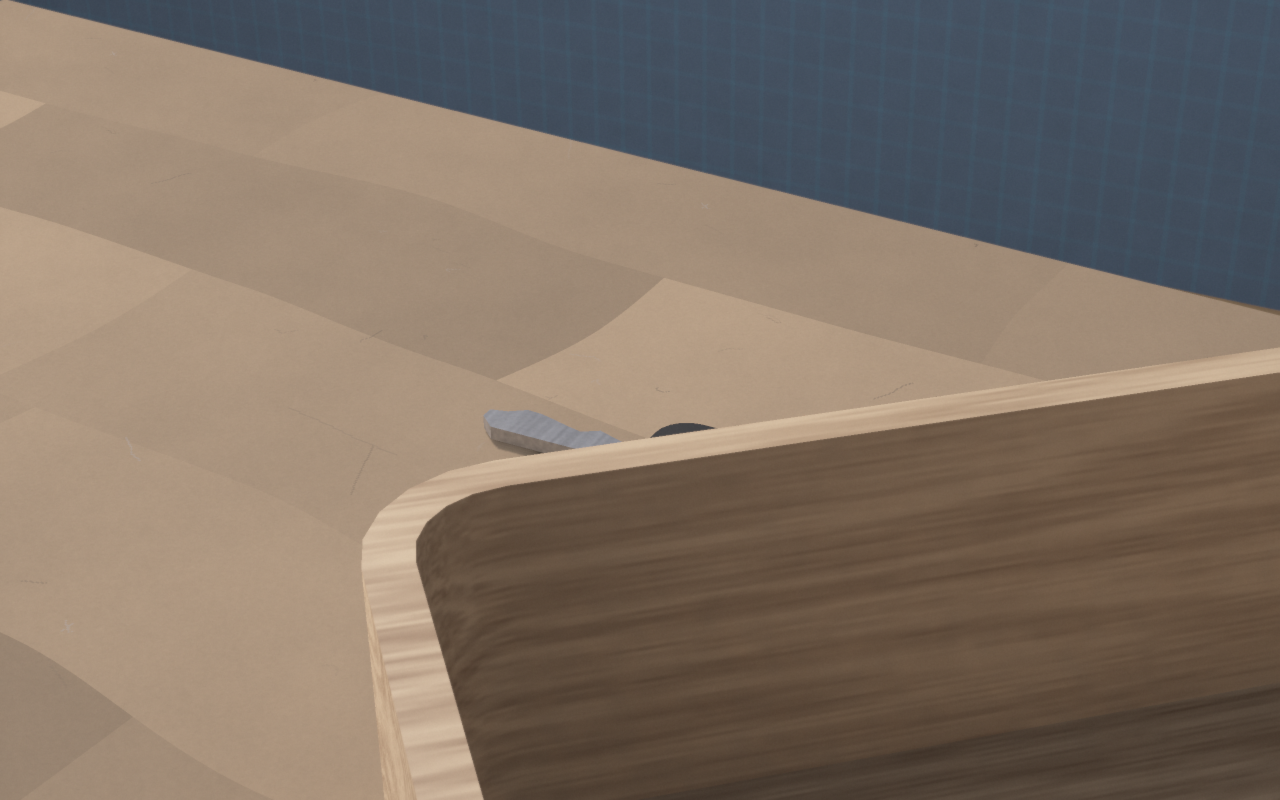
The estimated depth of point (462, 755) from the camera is 183 mm.
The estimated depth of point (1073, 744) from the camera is 258 mm.
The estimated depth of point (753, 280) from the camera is 383 mm.
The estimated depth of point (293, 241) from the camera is 401 mm.
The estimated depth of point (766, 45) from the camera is 2608 mm.
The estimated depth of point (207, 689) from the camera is 276 mm.
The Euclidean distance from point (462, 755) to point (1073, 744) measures 105 mm.
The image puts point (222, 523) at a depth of 312 mm.
